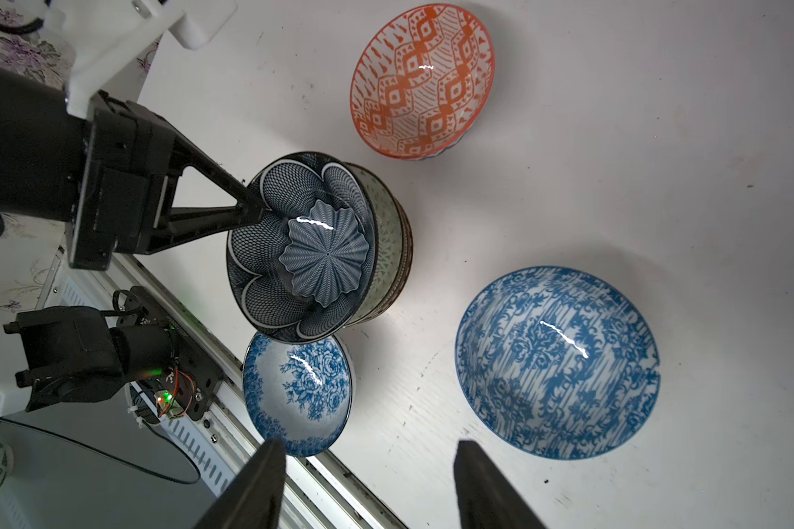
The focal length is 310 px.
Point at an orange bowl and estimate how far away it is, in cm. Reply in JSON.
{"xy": [424, 73], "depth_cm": 29.1}
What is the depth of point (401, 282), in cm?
23.5
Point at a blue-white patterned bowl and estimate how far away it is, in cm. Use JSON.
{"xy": [555, 351], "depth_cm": 24.5}
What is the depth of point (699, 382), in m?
0.220
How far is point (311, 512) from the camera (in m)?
0.328
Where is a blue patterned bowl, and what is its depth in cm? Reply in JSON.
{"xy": [300, 259], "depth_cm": 24.5}
